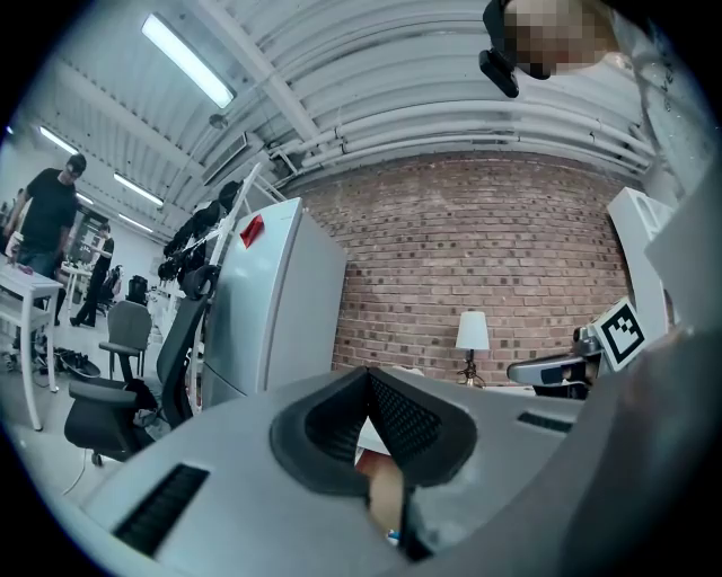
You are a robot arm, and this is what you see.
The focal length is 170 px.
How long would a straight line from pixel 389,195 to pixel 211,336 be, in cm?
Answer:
149 centimeters.
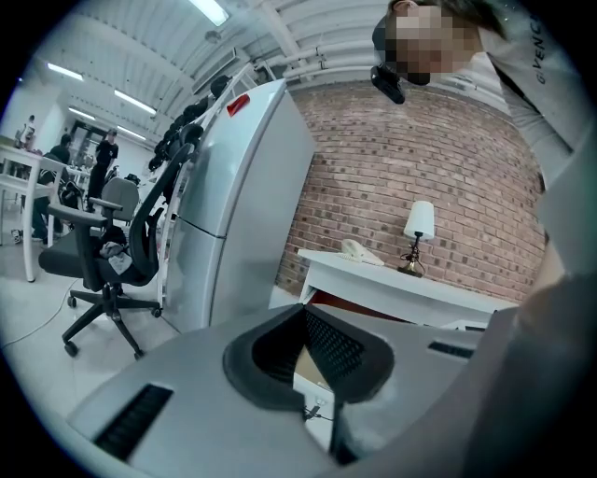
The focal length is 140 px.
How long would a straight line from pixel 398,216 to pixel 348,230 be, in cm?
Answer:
32 centimeters.
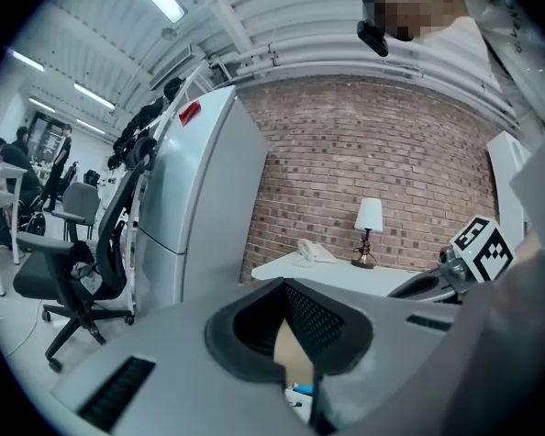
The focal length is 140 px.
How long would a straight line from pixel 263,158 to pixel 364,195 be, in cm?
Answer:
76 centimeters.
